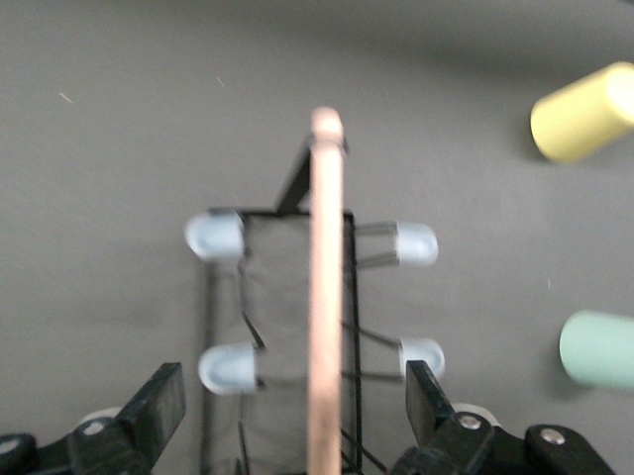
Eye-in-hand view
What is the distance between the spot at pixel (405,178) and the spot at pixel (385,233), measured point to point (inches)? They're about 2.4 in apart.
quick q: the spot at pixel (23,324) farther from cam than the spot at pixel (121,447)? yes
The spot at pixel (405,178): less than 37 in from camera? yes
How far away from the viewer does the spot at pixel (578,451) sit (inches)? Somewhere near 3.6 in.
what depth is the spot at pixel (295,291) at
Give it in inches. Roughly 13.6 in from the viewpoint.
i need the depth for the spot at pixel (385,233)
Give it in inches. Estimated at 14.7 in.
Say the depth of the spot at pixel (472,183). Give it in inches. The depth is 15.9 in.
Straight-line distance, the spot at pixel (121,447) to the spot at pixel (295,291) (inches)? Looks like 10.0 in.
